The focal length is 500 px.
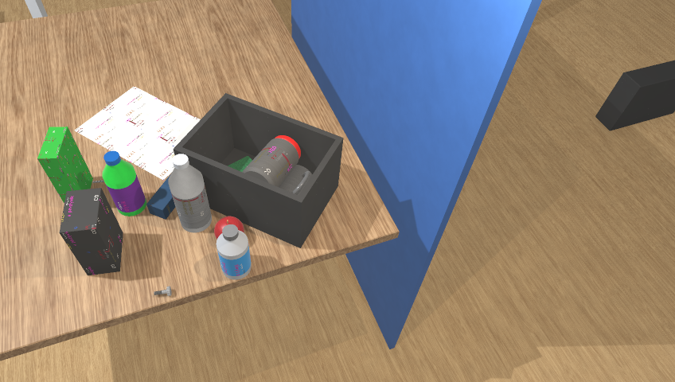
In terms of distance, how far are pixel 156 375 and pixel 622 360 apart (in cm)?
168.1

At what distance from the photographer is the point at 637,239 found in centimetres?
221.4

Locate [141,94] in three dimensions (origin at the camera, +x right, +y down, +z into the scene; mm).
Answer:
(-541, -267, 1384)

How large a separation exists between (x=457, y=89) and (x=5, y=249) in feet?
3.260

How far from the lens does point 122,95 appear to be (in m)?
1.375

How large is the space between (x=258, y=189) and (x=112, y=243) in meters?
0.316

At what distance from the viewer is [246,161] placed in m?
1.211

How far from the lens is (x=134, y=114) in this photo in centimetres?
133.5

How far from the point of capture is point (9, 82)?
4.521 ft

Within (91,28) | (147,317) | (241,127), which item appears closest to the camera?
(241,127)

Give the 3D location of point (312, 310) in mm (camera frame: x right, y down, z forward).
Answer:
(-95, 454, 1901)

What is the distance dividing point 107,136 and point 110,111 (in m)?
0.092

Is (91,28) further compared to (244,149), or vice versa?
(91,28)

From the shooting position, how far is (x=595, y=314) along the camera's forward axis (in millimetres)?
1972

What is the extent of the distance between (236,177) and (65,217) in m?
0.322

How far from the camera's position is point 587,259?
2129 millimetres

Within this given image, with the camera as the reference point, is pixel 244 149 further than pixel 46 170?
Yes

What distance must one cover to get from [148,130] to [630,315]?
6.211 ft

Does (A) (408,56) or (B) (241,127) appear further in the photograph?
(B) (241,127)

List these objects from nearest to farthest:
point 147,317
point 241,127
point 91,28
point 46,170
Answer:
point 46,170 → point 241,127 → point 91,28 → point 147,317

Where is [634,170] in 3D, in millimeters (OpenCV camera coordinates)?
(1463, -100, 2471)

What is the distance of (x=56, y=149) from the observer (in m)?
1.019

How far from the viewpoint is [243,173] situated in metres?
1.016
